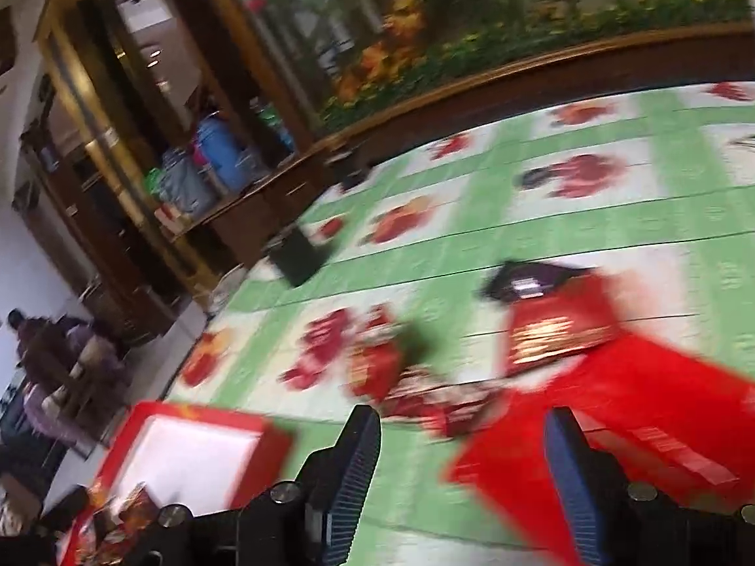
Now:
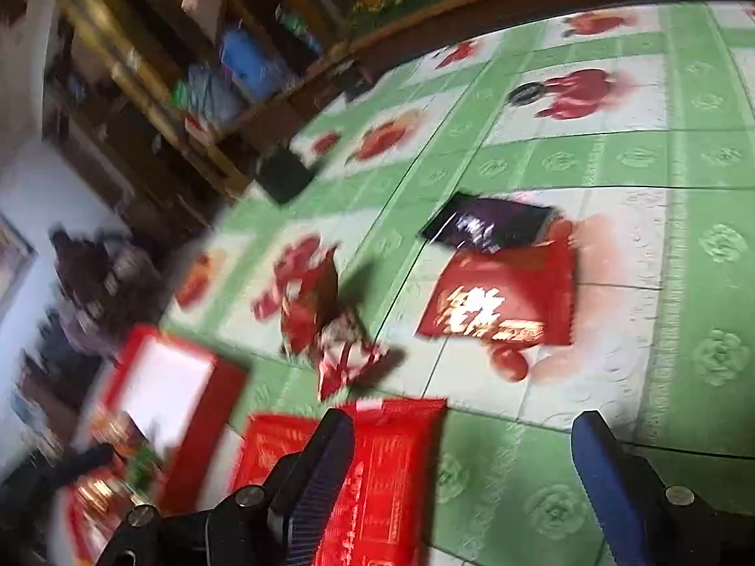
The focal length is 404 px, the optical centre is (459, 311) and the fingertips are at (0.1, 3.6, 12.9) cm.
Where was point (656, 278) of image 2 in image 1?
[688, 307]
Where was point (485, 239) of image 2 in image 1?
[544, 293]
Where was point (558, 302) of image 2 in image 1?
[618, 332]
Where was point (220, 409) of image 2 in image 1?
[269, 473]
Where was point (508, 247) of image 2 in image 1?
[565, 296]
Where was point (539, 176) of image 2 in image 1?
[569, 244]
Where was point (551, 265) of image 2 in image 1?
[610, 305]
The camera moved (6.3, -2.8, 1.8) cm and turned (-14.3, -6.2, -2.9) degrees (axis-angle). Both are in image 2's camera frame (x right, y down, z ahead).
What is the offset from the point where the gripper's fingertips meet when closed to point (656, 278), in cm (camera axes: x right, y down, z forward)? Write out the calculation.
Same point in image 1: (688, 307)
Lens distortion: too large to triangulate
Depth ≈ 15.8 cm
Right of the camera ≈ 8.4 cm
Down from the camera ≈ -1.4 cm
From the fingertips = (right, down, depth) - fingertips = (8.4, -1.4, 15.8) - (0.1, 3.6, 12.9) = (8.3, -5.0, 2.9) cm
Between the fingers? no
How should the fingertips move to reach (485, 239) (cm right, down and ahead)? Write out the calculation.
Same point in image 1: (544, 293)
Lens distortion: small
Corrected for the turn = (544, 293) rotated by (14.3, 6.2, 2.9) degrees = (599, 192)
Disparity in x = 599 - 485 = 114 px
Pixels from centre = 599 - 459 = 140 px
Depth = (focal length · move right - pixels from centre · move ahead) / disparity = (404 · 6.3 - 140 · 1.8) / 114 = (2545.2 - 252) / 114 = 2293.2 / 114 = 20.1 cm
Right of the camera = (x - centre x) · depth / focal length = (485 - 459) · 20.1 / 404 = 1.3 cm
Down from the camera = (y - centre y) · depth / focal length = (239 - 311) · 20.1 / 404 = -3.6 cm
From the fingertips = (right, down, depth) - fingertips = (1.3, -3.6, 20.1) - (0.1, 3.6, 12.9) = (1.2, -7.2, 7.2) cm
Between the fingers? no
